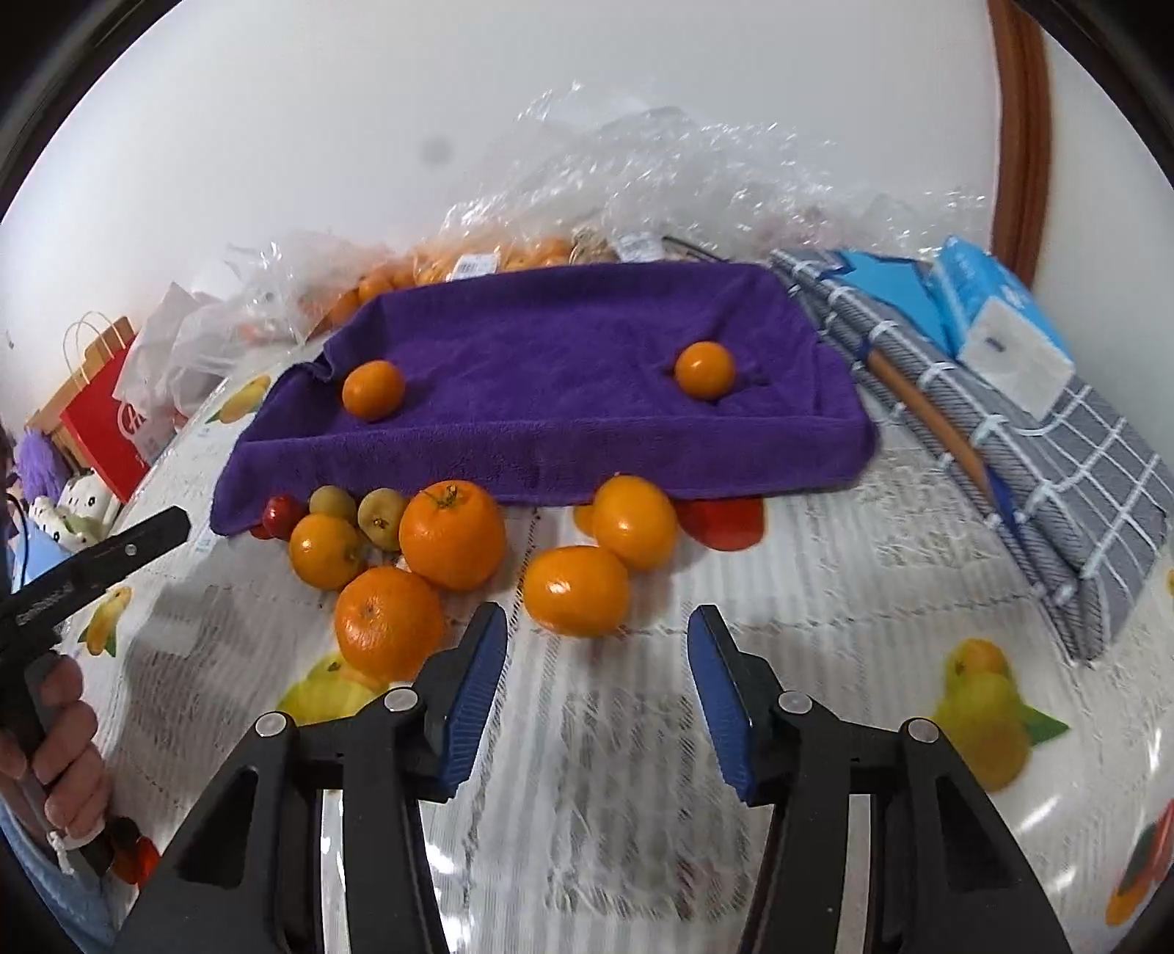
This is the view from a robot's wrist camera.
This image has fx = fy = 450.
the smaller orange at (706, 369) vs the cloth at (544, 389) nearer camera: The smaller orange.
estimated 3D distance, the small red fruit at (283, 511) to the smaller orange at (706, 369): 9 inches.
